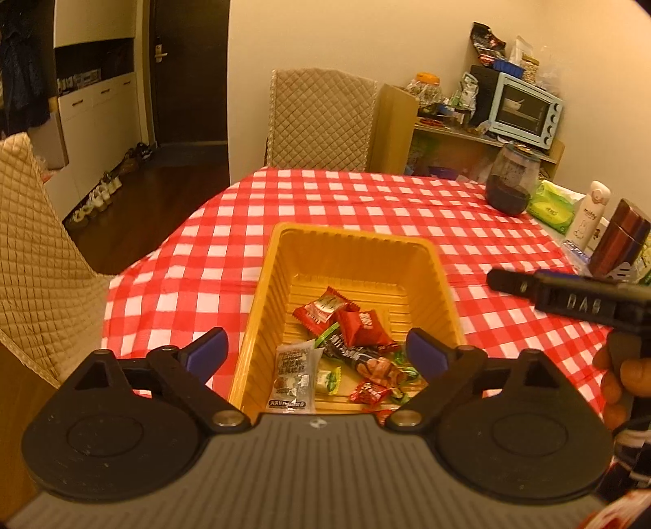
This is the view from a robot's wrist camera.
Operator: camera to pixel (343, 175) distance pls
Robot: I'd say 0.691 metres.
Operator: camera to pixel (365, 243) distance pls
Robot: I'd say 0.394 metres.
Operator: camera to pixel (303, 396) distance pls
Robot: I'd say 0.252 metres.
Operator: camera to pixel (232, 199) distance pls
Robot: I'd say 0.563 metres.
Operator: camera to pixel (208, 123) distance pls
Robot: I'd say 2.721 metres.
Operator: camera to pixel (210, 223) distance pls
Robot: I'd say 0.498 metres.
